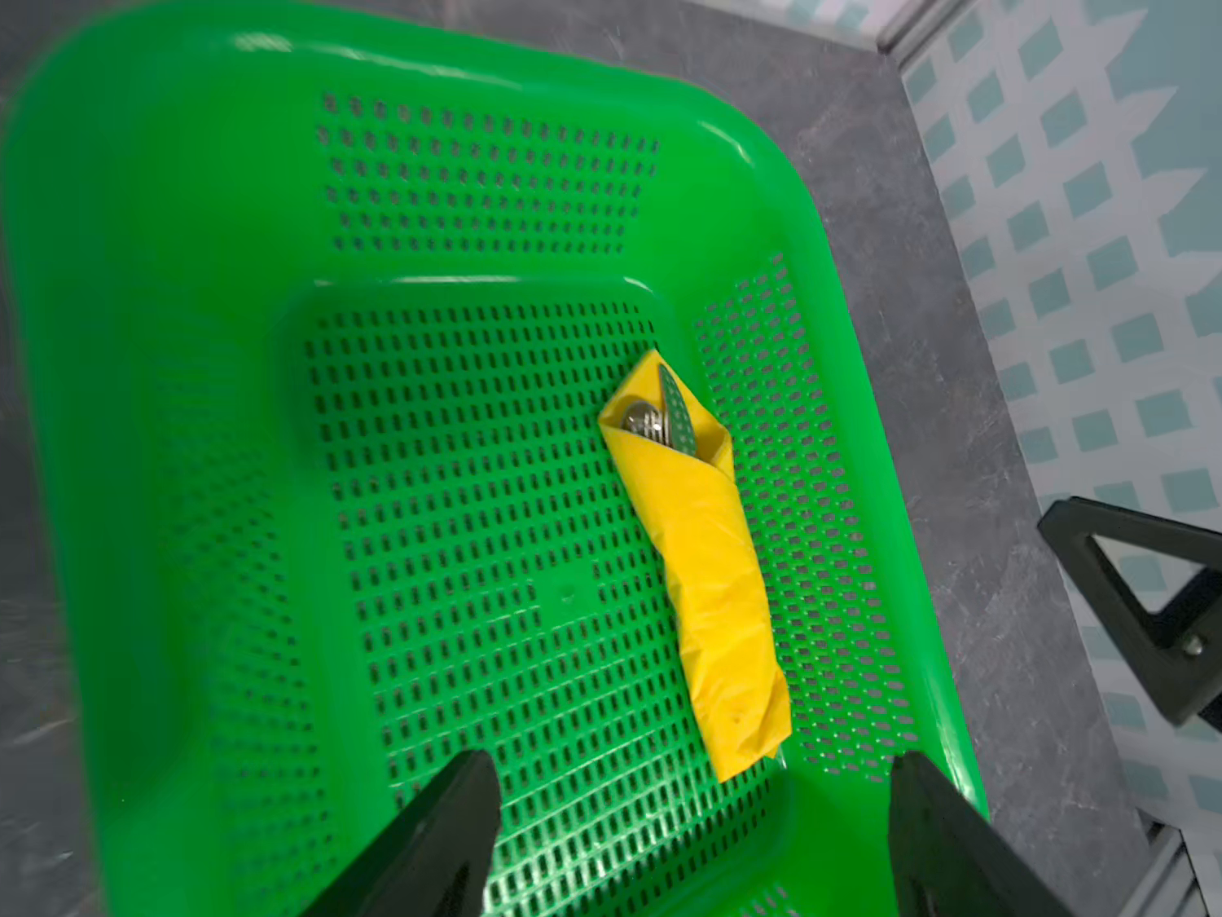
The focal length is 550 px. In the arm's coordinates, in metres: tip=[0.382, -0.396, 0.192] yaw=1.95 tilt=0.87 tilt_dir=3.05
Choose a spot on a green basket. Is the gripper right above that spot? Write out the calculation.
Green basket: at (109, 339)
Going straight down, the gripper lands at: (495, 703)
Error right in the image ~ -0.114 m
Error up in the image ~ 0.090 m
Image right, in the arm's axes = (cos(yaw), sin(yaw)) = (cos(1.95), sin(1.95)) = (-0.370, 0.929)
Image up, in the arm's axes = (-sin(yaw), cos(yaw)) = (-0.929, -0.370)
Move = error right * image right + error up * image up = -0.114 * (-0.370, 0.929) + 0.090 * (-0.929, -0.370) = (-0.041, -0.139) m
New position = tip + move = (0.382, -0.396) + (-0.041, -0.139) = (0.341, -0.535) m
Distance to move = sqrt((-0.041)**2 + (-0.139)**2) = 0.145 m
Lined up (within 0.02 m)? 0.145 >= 0.02, so no
